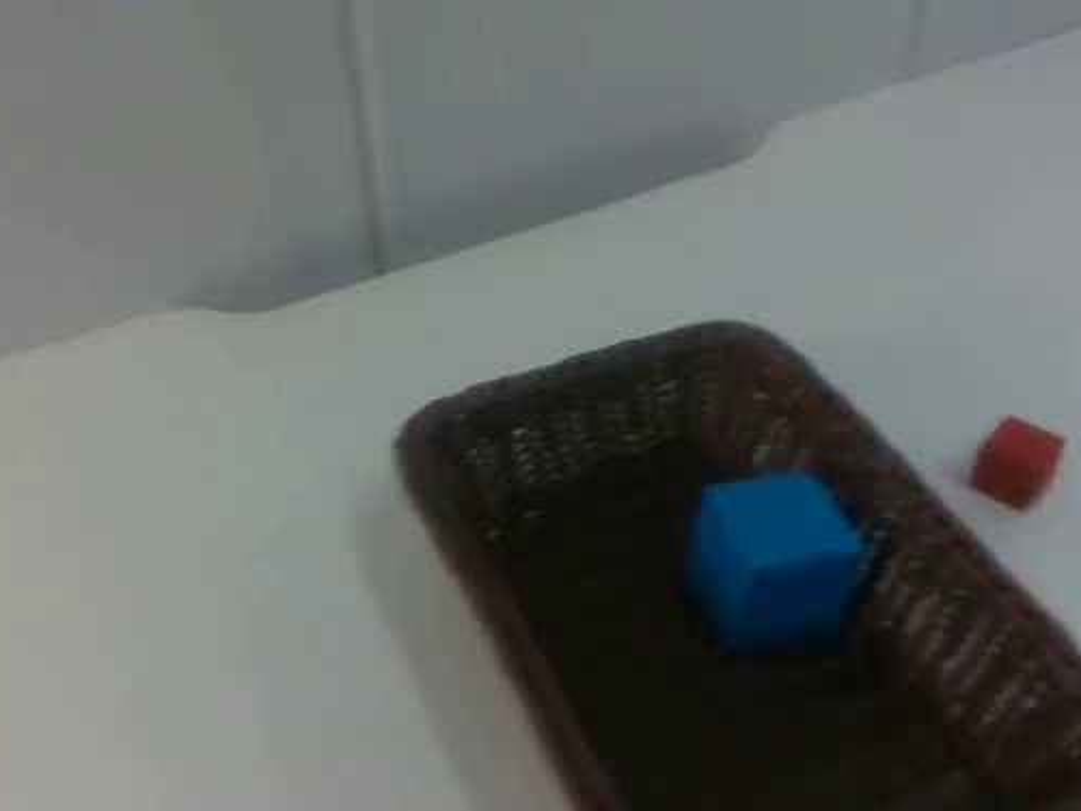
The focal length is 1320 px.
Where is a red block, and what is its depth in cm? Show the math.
Location: (1019, 458)
Endpoints: (998, 502), (1033, 423)
Apparent size = sqrt((1033 - 998)^2 + (502 - 423)^2) = 86 px
Actual size: about 3.9 cm
Depth = focal length * actual size / apparent size = 1320 * 3.9 / 86 = 59.9 cm
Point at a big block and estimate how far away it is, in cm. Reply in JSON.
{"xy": [773, 557], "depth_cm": 51.9}
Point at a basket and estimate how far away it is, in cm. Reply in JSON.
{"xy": [471, 542], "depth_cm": 53.0}
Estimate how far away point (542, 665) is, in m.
0.489
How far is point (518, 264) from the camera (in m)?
0.789
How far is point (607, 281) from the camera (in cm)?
77.3
